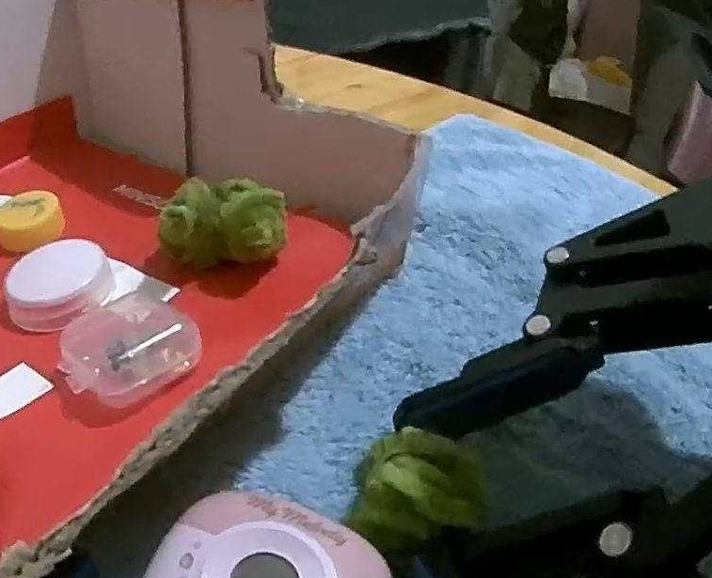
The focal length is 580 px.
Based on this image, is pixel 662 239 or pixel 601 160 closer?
pixel 662 239

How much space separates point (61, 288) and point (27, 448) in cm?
6.1

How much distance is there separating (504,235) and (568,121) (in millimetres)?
2333

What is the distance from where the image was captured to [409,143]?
0.199 m

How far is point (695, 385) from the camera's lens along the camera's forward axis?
20.4 centimetres

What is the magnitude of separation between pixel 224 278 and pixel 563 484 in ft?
0.423

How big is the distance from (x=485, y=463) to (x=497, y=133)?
0.910 ft

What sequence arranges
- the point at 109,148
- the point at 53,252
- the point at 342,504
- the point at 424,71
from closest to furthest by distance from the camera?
the point at 342,504 → the point at 53,252 → the point at 109,148 → the point at 424,71

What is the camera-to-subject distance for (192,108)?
25.3cm

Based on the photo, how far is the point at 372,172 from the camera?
0.706 ft

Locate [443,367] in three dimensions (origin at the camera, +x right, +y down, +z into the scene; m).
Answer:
(0.029, 0.025, 0.187)

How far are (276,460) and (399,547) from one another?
4.2 cm

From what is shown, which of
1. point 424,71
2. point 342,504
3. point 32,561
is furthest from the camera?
point 424,71

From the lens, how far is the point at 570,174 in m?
0.349

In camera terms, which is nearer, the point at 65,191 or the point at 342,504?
the point at 342,504

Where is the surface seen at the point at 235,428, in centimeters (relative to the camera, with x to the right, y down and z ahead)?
(-3.3, 3.9, 15.5)

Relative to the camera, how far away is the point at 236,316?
0.593 ft

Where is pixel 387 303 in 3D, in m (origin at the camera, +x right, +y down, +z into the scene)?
(0.012, 0.005, 0.210)

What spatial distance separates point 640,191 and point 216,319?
31.1 centimetres

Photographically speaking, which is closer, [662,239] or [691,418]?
[662,239]

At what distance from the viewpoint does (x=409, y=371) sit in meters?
0.183

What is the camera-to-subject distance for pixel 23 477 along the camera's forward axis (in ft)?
0.404

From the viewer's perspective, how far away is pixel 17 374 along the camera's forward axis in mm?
154
